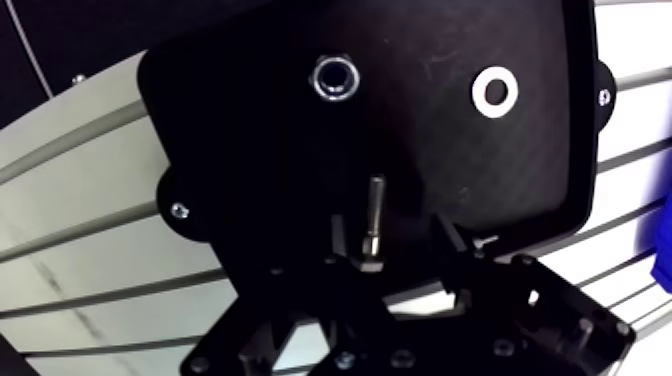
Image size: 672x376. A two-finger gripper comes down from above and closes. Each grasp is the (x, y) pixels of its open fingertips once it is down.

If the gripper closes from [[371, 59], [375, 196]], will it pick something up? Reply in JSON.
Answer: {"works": false, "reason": "slips"}

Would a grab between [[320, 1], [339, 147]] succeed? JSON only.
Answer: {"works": true}

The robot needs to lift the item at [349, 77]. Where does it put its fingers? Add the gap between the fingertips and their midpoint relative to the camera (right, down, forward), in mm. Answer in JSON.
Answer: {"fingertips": [[289, 97], [378, 55]], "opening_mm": 40, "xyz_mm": [5, -47, 150]}

